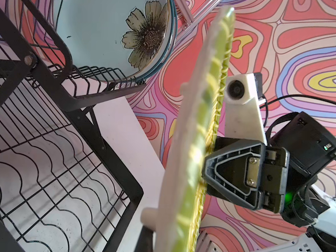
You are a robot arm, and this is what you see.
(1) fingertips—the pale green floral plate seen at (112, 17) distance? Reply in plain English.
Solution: Roughly 0.32 m.
